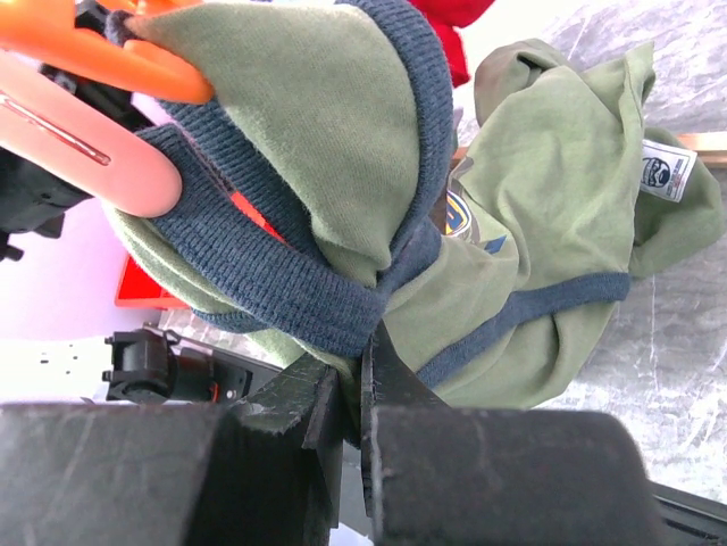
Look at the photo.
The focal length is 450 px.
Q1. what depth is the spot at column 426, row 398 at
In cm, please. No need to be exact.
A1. 8 cm

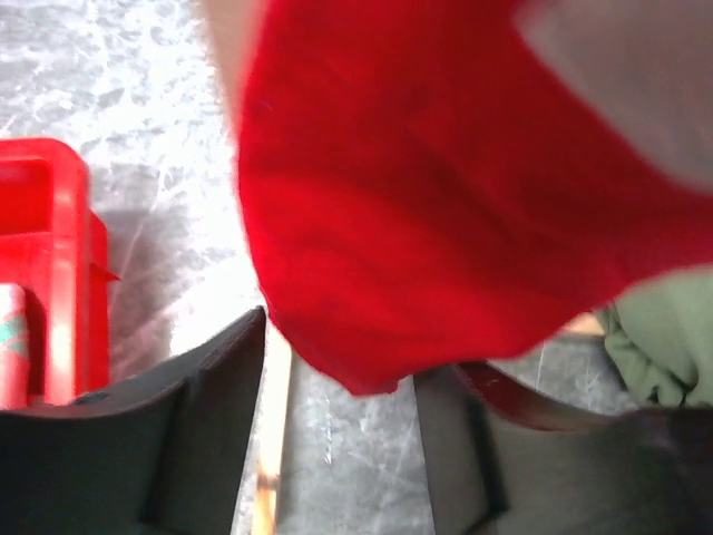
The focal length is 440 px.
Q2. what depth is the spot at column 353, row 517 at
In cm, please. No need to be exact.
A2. 26 cm

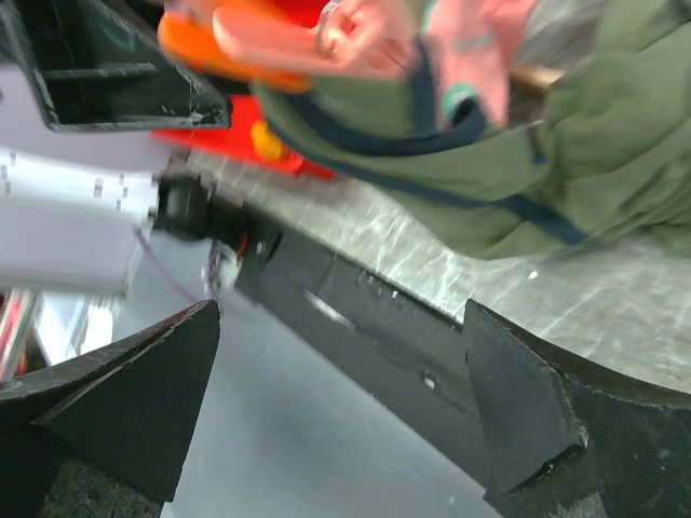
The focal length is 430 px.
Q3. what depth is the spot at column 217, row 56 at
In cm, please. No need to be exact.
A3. 15 cm

